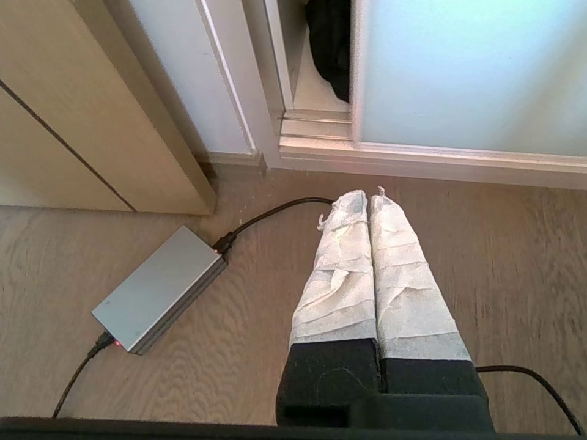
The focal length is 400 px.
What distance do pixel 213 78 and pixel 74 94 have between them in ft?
0.624

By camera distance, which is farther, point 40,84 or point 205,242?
point 205,242

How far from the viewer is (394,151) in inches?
30.12

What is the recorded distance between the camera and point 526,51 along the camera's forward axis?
0.516 meters

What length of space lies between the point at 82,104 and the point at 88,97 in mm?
20

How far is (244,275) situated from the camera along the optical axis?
0.761m

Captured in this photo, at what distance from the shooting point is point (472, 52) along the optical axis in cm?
53.2

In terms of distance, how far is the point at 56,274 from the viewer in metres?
0.810

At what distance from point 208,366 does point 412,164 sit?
0.537m

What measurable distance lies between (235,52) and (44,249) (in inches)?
22.81

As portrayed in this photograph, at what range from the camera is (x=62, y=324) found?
766mm

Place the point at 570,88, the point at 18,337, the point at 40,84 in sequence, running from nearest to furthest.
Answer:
the point at 40,84 < the point at 570,88 < the point at 18,337

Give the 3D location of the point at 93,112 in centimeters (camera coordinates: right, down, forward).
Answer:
(-25.2, -13.7, 52.5)

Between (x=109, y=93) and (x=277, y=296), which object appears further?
(x=277, y=296)

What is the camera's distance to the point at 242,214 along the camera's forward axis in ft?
2.676

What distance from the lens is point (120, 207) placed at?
799 millimetres

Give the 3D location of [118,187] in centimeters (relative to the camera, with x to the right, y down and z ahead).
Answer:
(-30.1, -5.7, 71.6)

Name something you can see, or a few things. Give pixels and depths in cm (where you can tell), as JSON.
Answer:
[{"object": "wooden floor", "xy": [575, 274], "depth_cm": 69.1}, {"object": "grey power brick", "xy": [159, 289], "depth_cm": 70.9}, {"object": "bottom white shelf", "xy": [313, 92], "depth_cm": 83.9}, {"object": "black cable", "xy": [275, 210]}]
